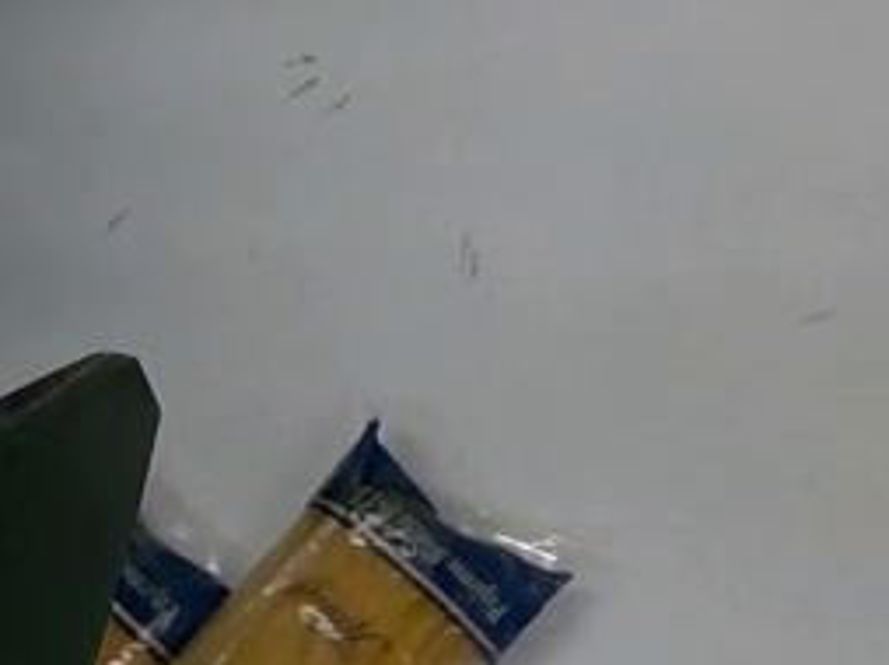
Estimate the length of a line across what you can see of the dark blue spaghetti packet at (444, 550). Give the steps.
Physical span ~ 7.2 cm
Edge pixels: (336, 467), (533, 618)
Apparent span = sqrt((533 - 336)**2 + (618 - 467)**2) = 248 px
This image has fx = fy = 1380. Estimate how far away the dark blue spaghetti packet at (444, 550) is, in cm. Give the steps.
Depth = focal length * physical span / apparent span = 1380 * 7.2 / 248 = 40.1 cm
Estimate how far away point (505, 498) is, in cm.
43.5
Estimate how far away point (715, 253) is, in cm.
48.4
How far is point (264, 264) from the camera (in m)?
0.460
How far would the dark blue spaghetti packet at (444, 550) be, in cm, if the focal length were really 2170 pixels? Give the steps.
Depth = focal length * physical span / apparent span = 2170 * 7.2 / 248 = 63.0 cm
